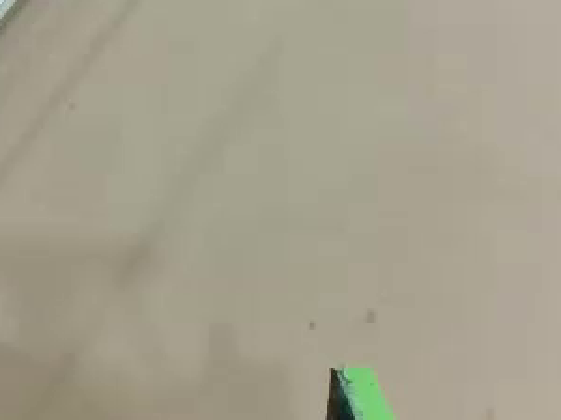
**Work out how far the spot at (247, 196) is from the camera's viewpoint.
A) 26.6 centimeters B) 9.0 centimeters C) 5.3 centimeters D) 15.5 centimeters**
A

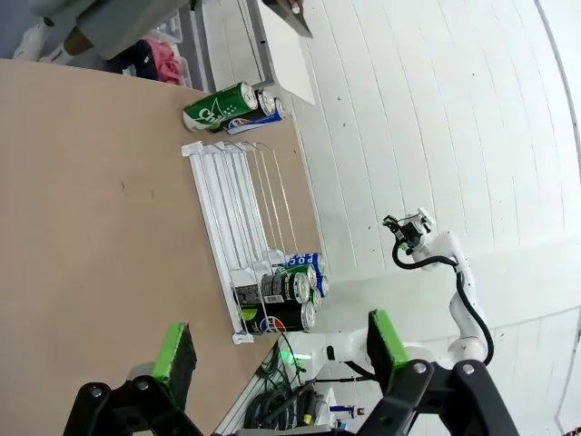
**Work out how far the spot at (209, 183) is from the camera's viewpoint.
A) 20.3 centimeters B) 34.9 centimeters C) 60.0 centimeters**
C

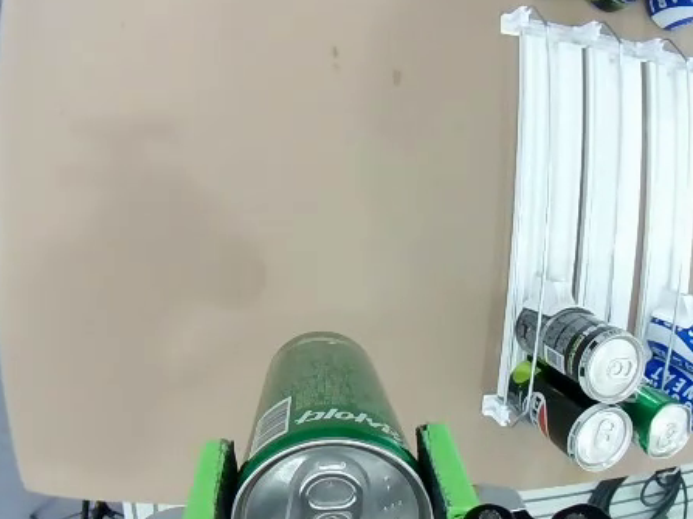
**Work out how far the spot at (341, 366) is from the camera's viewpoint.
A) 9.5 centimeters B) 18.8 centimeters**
B

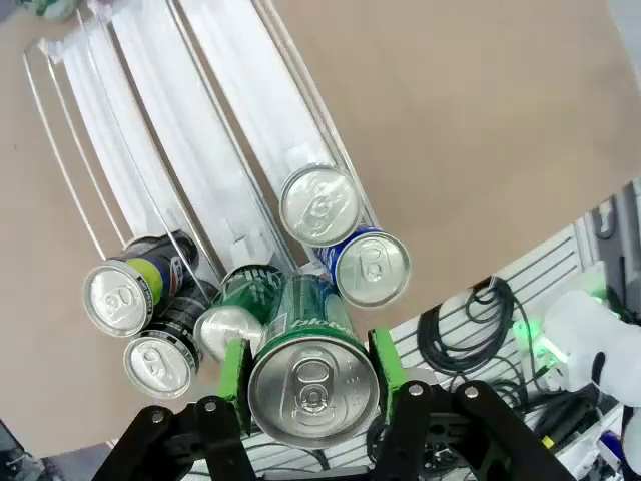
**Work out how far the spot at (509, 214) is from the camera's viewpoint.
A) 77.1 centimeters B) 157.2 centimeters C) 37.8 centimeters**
C

